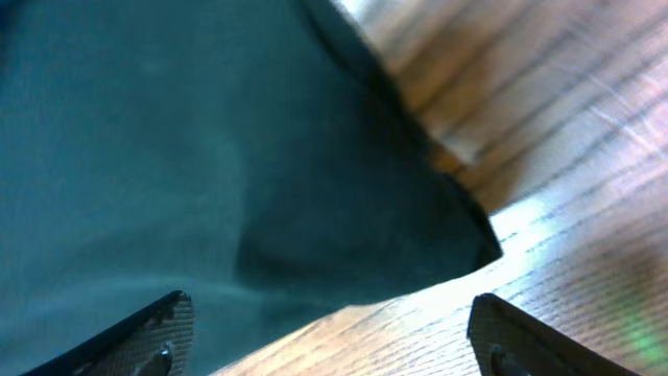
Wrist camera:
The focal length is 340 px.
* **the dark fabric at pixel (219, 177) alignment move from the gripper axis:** left 3.9 centimeters, up 2.5 centimeters
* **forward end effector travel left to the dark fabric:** 3.8 centimeters
